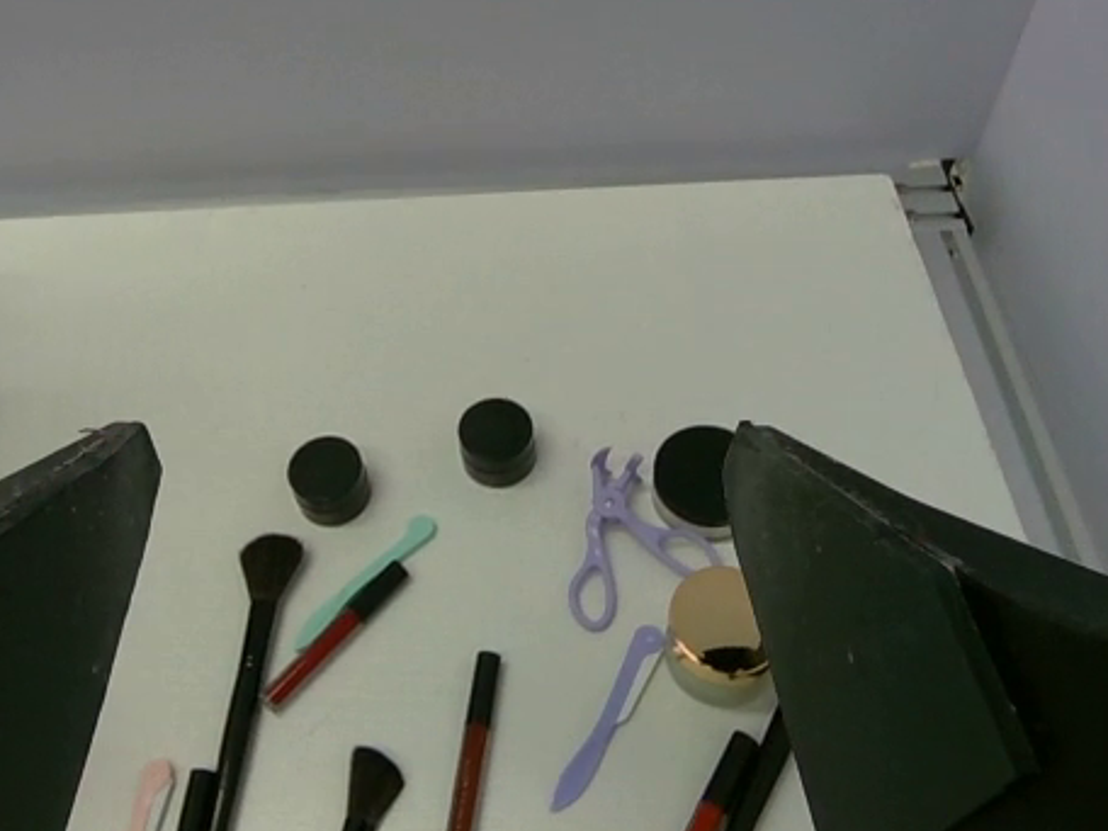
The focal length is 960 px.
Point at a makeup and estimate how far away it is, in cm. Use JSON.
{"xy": [375, 594], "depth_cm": 53.4}
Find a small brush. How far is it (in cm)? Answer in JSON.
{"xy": [375, 776], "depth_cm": 47.2}
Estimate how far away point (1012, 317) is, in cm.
67.1
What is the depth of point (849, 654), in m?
0.10
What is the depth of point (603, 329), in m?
0.65
